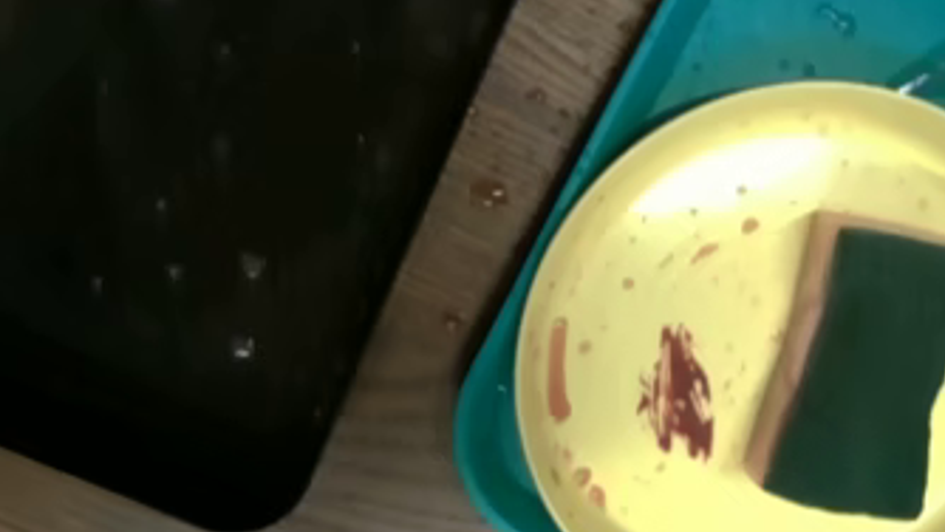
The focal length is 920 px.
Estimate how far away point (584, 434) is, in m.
0.32
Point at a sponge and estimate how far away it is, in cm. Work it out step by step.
Pixel: (892, 287)
Opposite edges: (833, 510), (911, 232)
Apparent span = √((911 - 833)² + (510 - 232)²) = 289 px
Real span ≈ 9.1 cm
Distance = focal length · real span / apparent span = 920 · 9.1 / 289 = 29.0 cm
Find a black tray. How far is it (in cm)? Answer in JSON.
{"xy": [100, 83], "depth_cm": 28.5}
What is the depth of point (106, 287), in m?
0.30
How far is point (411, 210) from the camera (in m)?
0.30
